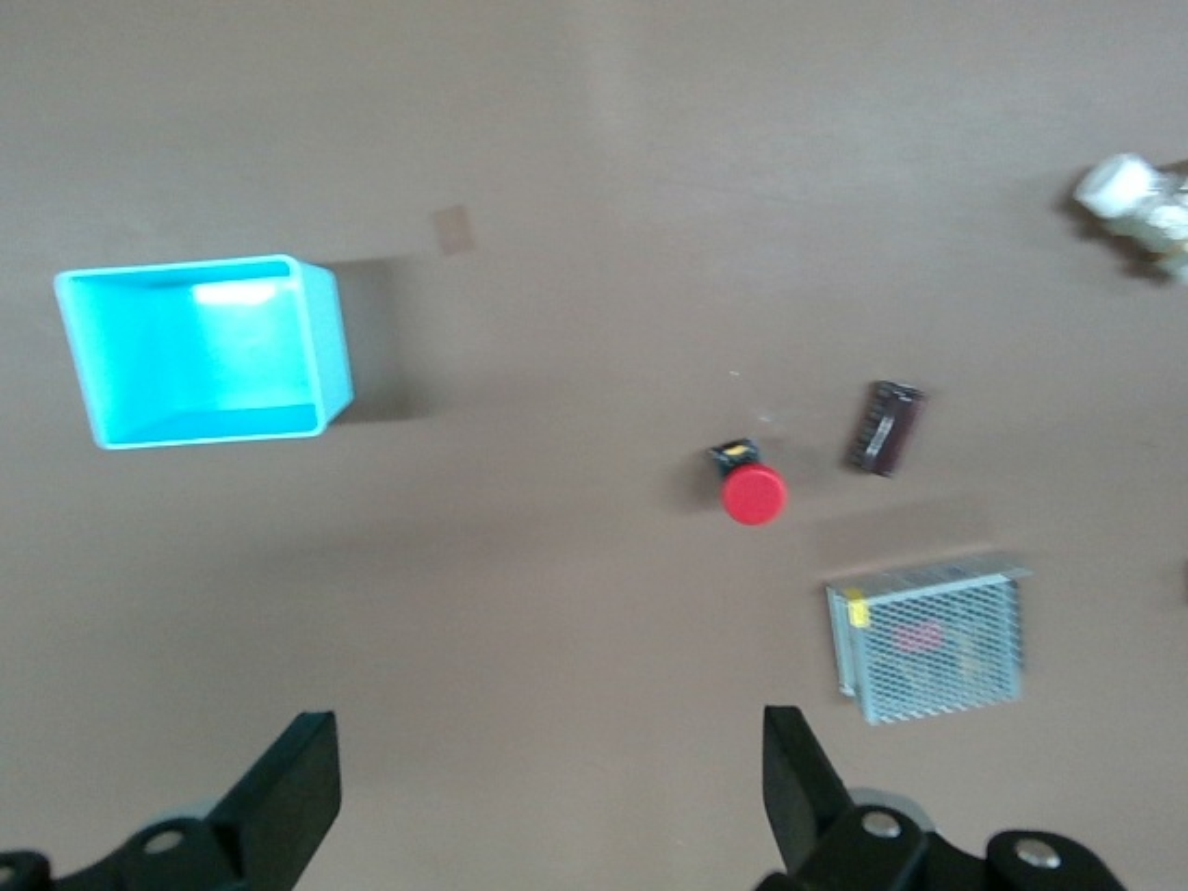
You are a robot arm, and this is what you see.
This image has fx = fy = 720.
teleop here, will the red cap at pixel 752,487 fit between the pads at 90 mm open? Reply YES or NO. YES
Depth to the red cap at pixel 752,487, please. 434 mm
